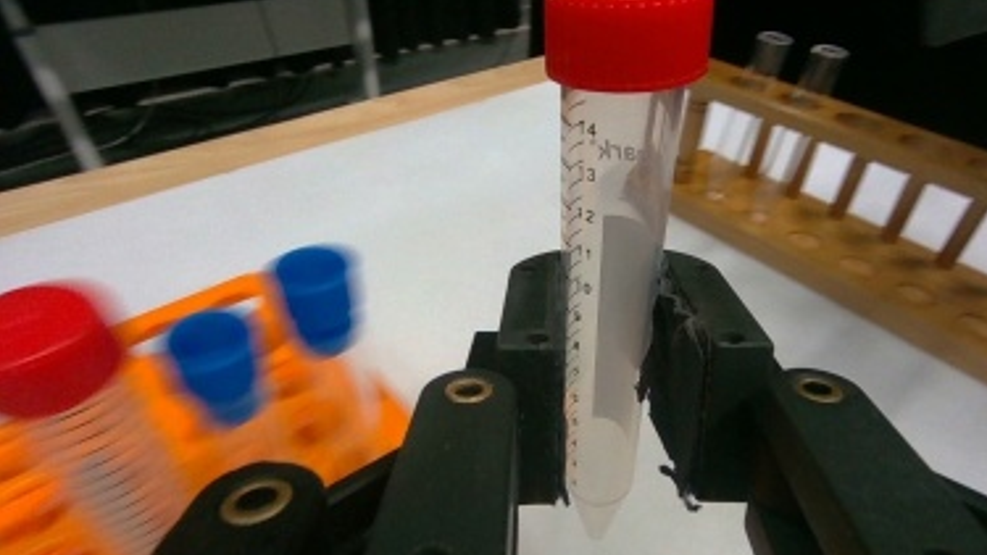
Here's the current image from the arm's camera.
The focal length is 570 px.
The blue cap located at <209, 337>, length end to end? 0.023 m
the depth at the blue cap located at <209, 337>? 0.104 m
